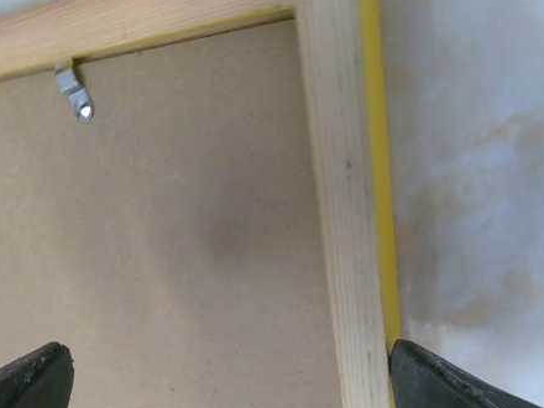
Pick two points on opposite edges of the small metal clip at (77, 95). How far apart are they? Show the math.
Actual size ≈ 1.9 cm
Opposite edges: (58, 64), (90, 117)
Size in the image = √((90 - 58)² + (117 - 64)²) = 62 px
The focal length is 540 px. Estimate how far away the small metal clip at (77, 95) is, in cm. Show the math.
Depth = focal length · actual size / size in the image = 540 · 1.9 / 62 = 16.5 cm
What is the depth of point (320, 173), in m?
0.144
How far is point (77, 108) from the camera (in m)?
0.175
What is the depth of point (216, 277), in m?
0.178
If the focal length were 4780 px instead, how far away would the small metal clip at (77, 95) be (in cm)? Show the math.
Depth = focal length · actual size / size in the image = 4780 · 1.9 / 62 = 146.5 cm
